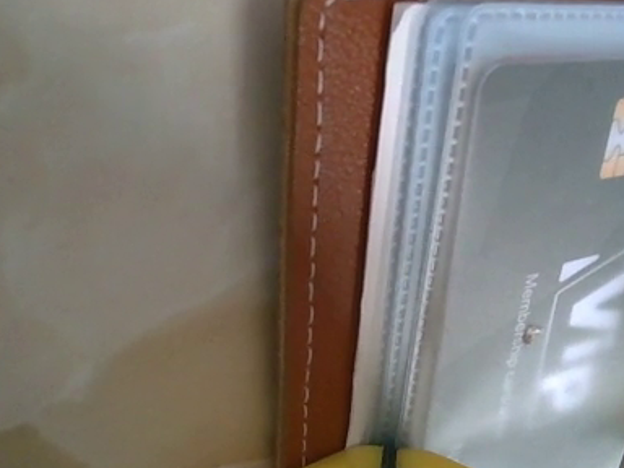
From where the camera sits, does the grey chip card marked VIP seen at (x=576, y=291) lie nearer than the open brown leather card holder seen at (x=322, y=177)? No
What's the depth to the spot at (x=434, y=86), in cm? 6.6 centimetres
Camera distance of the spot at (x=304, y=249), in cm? 7.1 centimetres
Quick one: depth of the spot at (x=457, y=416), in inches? 3.5 inches
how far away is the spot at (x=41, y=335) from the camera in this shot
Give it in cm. 6.4 centimetres
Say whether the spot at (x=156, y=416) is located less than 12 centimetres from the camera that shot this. Yes
